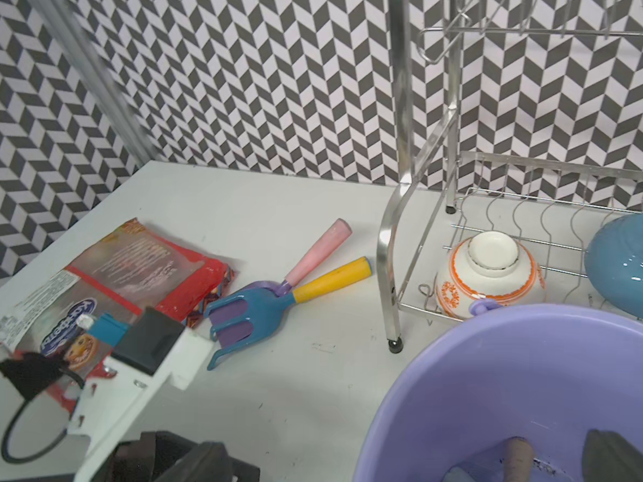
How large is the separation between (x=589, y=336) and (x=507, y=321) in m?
0.04

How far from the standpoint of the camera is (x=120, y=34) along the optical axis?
65.6 cm

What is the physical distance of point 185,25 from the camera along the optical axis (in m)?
0.59

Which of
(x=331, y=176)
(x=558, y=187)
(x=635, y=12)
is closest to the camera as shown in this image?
(x=635, y=12)

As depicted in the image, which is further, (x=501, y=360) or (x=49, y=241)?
(x=49, y=241)

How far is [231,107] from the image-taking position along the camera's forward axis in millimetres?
655

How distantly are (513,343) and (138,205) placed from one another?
0.67m

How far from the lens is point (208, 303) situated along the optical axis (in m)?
0.50

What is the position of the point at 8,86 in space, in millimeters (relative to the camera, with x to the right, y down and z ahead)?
(-484, -229, 673)

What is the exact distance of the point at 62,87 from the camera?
28.98 inches

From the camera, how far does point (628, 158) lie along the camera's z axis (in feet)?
1.38

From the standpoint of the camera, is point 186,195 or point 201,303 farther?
point 186,195

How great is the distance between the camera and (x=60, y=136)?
74.8cm

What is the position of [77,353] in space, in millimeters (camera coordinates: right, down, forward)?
(-258, 114, 444)

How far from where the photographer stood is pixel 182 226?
64.0 cm

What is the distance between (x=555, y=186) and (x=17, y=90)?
86.0 centimetres

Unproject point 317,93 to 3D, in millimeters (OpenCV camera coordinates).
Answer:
(0, -209, 565)

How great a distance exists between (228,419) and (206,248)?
0.870 ft

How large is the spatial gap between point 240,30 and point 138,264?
33.9cm

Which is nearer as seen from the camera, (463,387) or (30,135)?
(463,387)

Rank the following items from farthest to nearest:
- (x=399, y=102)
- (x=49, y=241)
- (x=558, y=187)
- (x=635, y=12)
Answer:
(x=49, y=241)
(x=558, y=187)
(x=635, y=12)
(x=399, y=102)

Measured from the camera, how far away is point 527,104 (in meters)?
0.44

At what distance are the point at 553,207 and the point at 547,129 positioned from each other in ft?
0.36
